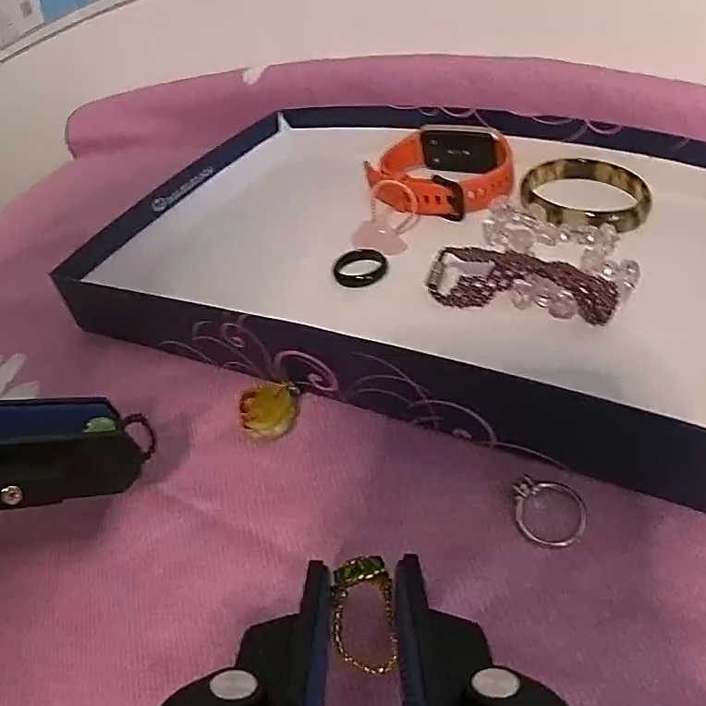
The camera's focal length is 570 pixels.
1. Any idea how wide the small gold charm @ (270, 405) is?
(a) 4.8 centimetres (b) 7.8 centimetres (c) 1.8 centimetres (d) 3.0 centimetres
c
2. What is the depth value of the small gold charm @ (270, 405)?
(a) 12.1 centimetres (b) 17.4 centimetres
b
